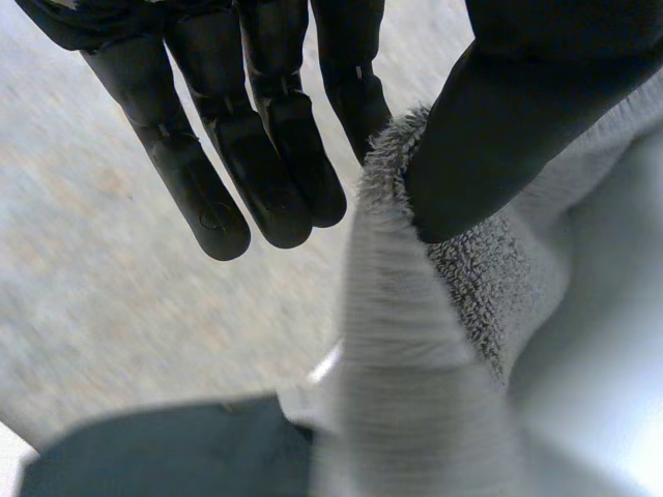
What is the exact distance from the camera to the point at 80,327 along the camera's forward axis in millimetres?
562

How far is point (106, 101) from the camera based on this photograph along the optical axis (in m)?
0.57

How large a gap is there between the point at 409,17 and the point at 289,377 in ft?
2.04

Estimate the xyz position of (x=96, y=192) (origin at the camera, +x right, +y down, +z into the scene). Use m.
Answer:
(-0.333, -0.085, 0.570)

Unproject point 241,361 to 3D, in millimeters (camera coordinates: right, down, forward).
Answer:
(-135, 164, 607)

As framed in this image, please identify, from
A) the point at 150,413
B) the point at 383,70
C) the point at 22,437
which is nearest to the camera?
the point at 150,413

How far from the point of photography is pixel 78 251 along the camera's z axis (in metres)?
0.56

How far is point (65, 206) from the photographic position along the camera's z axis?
22.09 inches

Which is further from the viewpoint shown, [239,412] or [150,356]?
[150,356]

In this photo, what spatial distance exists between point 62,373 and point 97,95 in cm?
39.2

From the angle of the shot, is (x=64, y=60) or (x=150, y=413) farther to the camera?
(x=64, y=60)

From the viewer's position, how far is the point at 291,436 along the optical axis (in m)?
0.33

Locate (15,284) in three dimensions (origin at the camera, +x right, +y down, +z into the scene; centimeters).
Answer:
(-43.0, 4.4, 54.6)

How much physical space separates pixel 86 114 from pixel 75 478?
0.49m

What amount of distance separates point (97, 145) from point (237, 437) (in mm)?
471

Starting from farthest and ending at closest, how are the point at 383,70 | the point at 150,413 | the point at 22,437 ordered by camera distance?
1. the point at 383,70
2. the point at 22,437
3. the point at 150,413

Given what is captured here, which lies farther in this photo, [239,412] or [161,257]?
[161,257]

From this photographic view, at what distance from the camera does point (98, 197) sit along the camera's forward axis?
0.57 m

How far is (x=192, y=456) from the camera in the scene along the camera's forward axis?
11.28 inches

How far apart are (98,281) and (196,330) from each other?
0.15 m

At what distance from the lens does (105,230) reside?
57.1 centimetres

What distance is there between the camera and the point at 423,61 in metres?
0.68

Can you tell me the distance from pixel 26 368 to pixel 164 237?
0.25 meters
